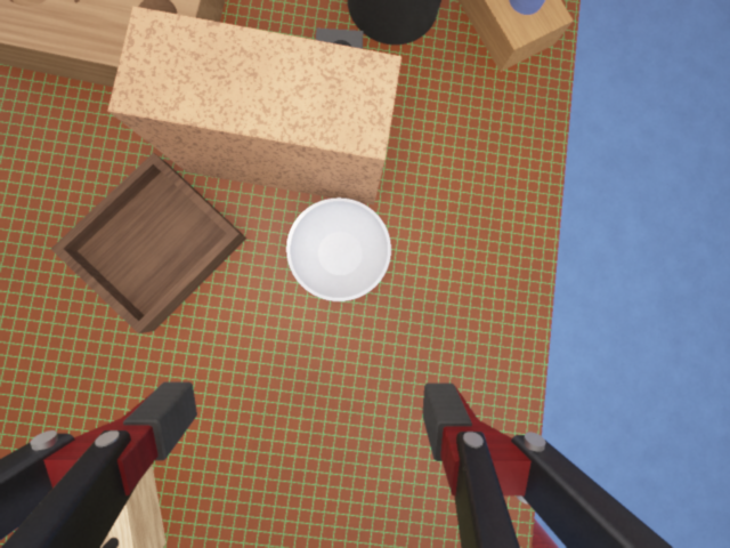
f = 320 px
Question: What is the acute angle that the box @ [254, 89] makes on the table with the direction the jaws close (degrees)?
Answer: about 9°

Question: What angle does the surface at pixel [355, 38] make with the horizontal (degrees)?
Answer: about 1°

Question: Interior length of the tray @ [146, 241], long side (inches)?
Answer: about 4.0 inches

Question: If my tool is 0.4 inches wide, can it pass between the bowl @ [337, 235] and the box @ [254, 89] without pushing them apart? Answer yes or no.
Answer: no

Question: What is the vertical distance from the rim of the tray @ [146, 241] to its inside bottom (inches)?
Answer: about 0.5 inches

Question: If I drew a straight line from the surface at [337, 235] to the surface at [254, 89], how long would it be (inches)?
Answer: about 5.1 inches

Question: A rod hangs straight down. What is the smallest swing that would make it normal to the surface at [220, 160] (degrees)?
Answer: about 90°

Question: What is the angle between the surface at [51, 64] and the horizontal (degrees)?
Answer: about 90°

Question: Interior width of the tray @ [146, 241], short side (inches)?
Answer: about 3.5 inches

